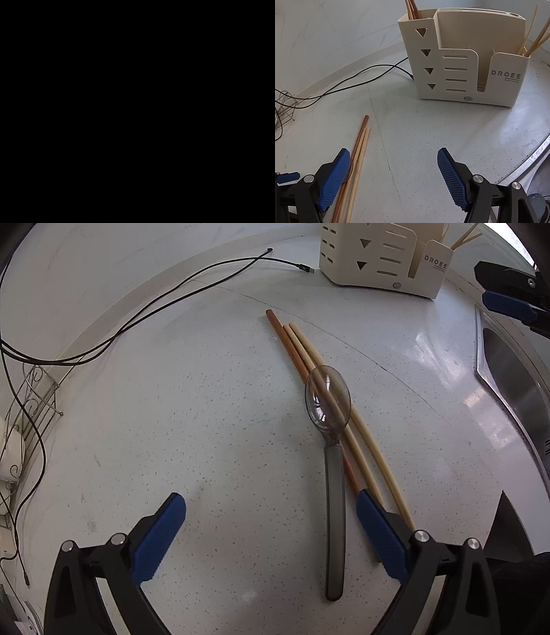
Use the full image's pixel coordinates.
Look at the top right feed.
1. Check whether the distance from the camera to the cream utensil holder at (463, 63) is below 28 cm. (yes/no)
yes
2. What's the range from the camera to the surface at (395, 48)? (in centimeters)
47.3 cm
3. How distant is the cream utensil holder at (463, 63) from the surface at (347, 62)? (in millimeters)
393 mm
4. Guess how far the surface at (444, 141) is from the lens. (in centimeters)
24.2 cm
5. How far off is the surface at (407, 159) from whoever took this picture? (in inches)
9.2 in
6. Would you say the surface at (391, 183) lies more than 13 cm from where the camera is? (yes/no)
yes
